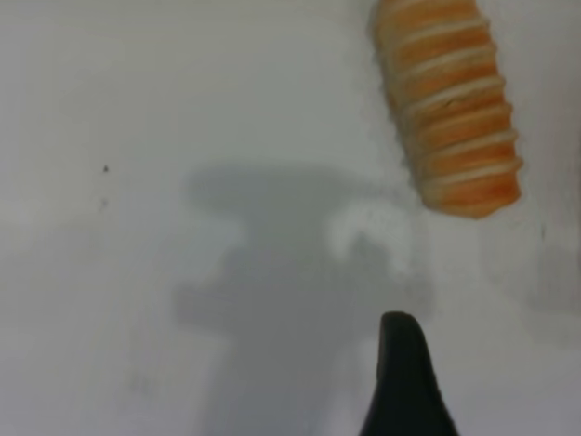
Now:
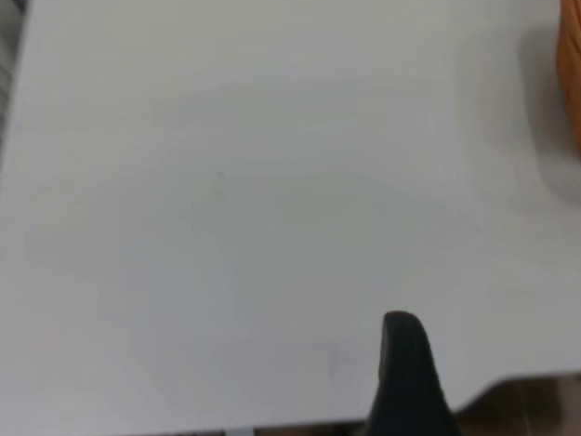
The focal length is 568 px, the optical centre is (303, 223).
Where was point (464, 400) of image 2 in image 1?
out of view
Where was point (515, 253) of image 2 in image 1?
[511, 353]
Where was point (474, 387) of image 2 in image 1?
out of view
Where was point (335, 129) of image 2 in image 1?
[295, 125]
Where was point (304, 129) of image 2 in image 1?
[249, 118]
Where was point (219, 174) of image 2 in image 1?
[110, 175]
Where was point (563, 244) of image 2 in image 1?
[578, 350]
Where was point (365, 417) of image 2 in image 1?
on the gripper
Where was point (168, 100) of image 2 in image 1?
[38, 33]
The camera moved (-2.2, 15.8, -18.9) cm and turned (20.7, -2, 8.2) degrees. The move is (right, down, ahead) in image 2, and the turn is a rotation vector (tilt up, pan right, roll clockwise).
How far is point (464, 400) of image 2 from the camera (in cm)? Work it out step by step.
Same point in image 1: out of view, so can't triangulate
Depth ~ 45.4 cm
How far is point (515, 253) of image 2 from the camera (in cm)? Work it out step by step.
Same point in image 1: (511, 353)
Lens distortion: small
Corrected for the turn = (511, 353) rotated by (-20.7, 2, -8.2) degrees = (605, 562)
Disparity in y = 562 - 253 = 309 px
Pixels from centre = 562 - 223 = 339 px
Depth = (focal length * move down - pixels from centre * move ahead) / disparity = (568 * 15.8 - 339 * (-18.9)) / 309 = (8974.4 - (-6407.1)) / 309 = 15381.5 / 309 = 49.8 cm
